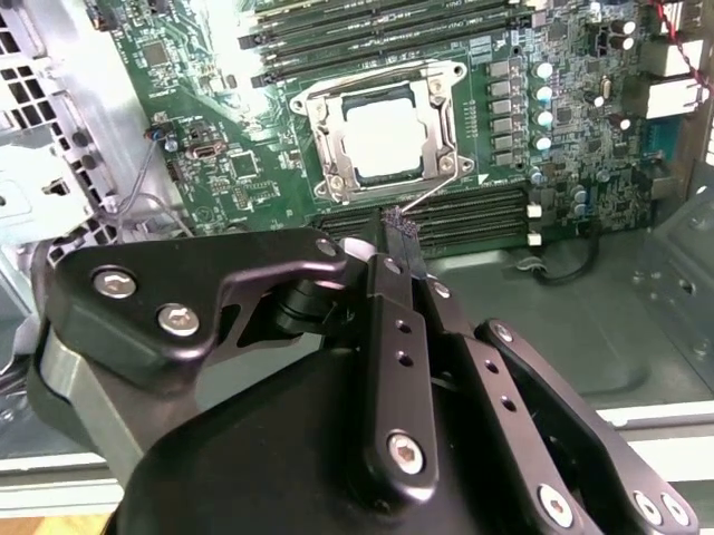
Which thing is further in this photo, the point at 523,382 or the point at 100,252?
the point at 523,382

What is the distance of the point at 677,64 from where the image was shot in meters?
0.21

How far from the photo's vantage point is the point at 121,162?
306mm

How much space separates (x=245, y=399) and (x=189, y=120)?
24.4 cm

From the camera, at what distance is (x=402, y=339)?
0.301ft

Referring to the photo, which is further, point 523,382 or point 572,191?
point 572,191

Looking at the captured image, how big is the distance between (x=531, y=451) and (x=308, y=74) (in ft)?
0.76

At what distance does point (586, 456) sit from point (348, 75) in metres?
0.22

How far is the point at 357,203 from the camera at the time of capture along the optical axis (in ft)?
0.95

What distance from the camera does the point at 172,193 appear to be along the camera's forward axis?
12.35 inches

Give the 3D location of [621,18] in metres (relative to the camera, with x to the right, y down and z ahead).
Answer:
(0.137, -0.127, 0.225)

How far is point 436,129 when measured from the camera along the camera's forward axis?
0.850 feet

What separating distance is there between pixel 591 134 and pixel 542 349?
0.13 metres

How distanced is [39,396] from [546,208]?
27.6 centimetres

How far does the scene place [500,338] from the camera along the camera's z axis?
0.12 metres

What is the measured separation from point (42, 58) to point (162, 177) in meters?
0.10

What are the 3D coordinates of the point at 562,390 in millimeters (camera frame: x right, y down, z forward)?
(49, 30, 105)

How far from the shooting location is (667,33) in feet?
0.71

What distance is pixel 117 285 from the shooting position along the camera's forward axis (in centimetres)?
7.5

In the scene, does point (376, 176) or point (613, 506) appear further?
point (376, 176)

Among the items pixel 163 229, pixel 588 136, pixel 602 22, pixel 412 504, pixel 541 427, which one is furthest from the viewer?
pixel 163 229

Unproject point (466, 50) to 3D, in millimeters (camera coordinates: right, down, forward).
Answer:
(61, -117, 240)

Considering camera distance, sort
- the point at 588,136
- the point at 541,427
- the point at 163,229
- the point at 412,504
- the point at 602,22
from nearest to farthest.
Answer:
1. the point at 412,504
2. the point at 541,427
3. the point at 602,22
4. the point at 588,136
5. the point at 163,229
